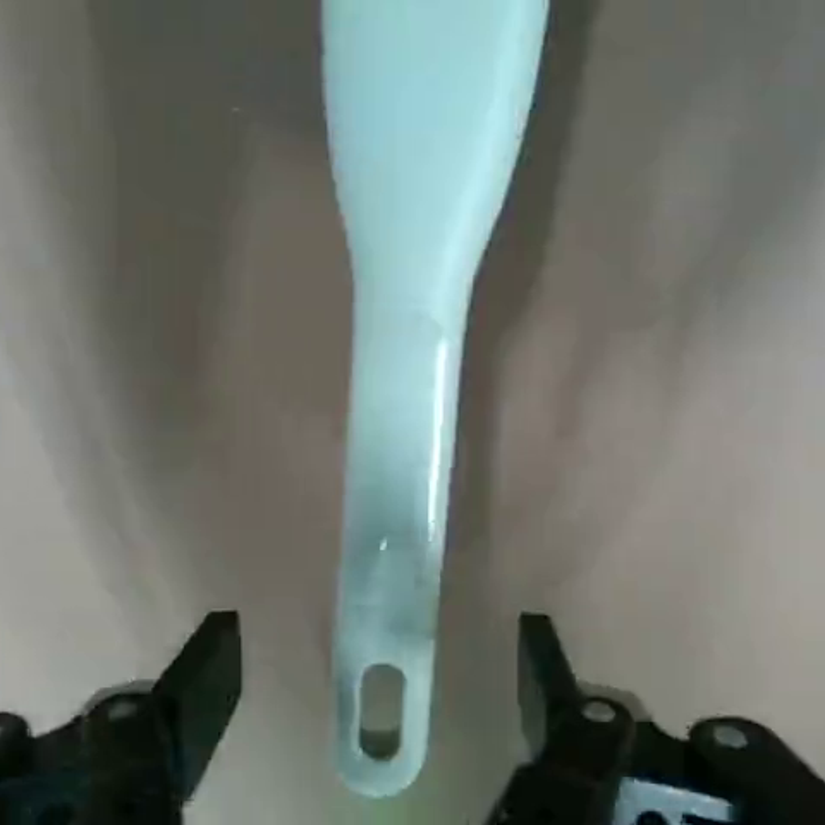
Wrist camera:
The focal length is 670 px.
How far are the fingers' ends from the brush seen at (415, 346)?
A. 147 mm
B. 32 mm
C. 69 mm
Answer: C
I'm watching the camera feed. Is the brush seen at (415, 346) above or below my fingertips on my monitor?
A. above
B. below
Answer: A
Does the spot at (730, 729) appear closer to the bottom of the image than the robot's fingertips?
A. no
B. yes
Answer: B
